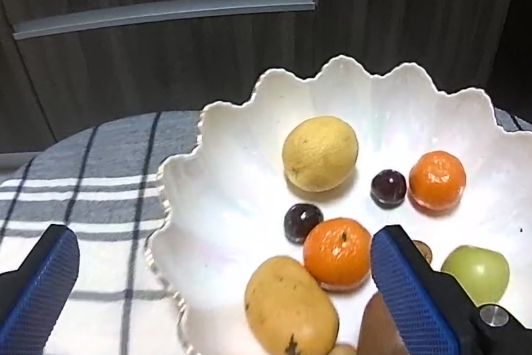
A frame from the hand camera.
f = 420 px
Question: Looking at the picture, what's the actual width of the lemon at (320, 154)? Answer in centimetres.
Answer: Around 5.8 cm

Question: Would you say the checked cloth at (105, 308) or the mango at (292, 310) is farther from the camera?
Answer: The checked cloth

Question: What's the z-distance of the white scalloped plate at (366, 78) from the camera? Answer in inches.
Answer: Around 13.5 in

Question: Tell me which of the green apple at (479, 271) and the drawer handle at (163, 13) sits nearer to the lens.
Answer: The green apple

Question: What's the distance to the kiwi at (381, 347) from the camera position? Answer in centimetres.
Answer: Around 18.7 cm

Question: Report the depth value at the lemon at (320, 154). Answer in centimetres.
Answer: Around 29.0 cm

